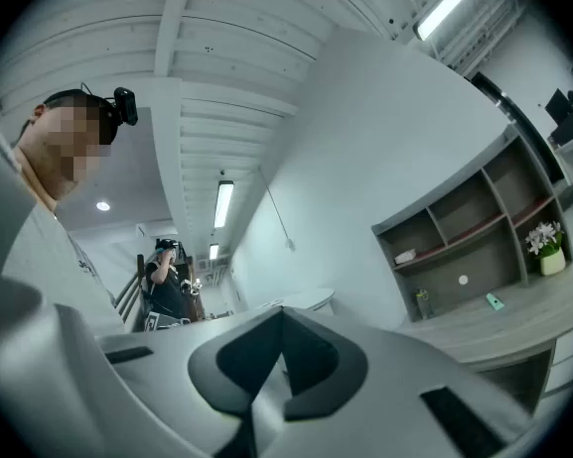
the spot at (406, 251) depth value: 718 mm
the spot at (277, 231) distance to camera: 1863 mm
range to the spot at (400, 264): 692 mm
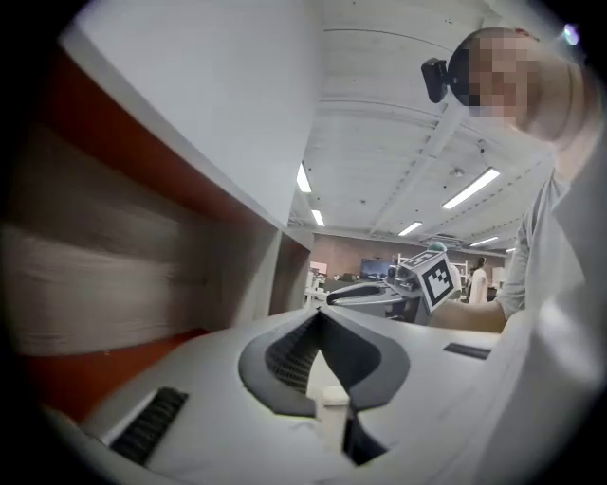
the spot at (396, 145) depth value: 1691 mm
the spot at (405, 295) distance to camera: 179 mm
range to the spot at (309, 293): 2309 mm
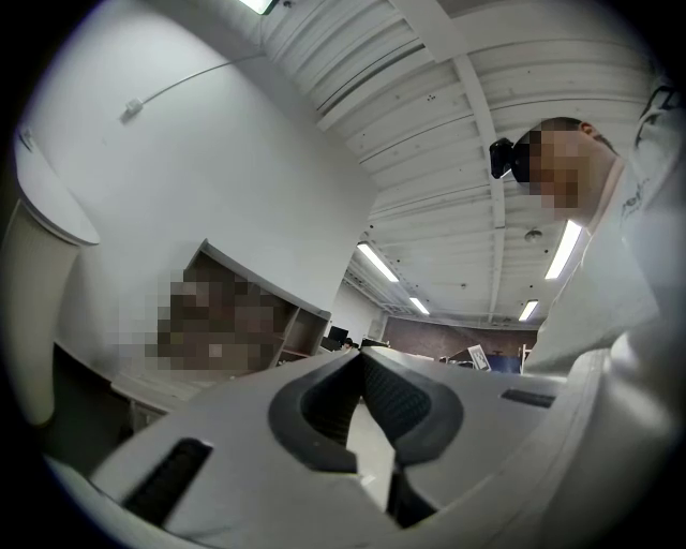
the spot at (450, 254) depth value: 2632 mm
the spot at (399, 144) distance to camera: 1300 mm
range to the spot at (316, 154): 1193 mm
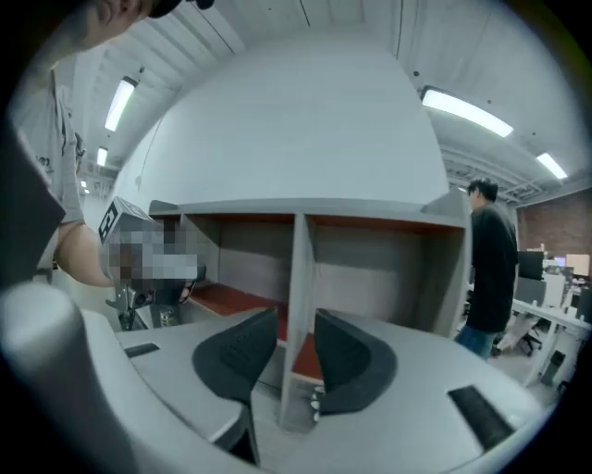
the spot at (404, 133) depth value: 274 mm
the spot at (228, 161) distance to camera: 445 mm
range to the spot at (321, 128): 346 mm
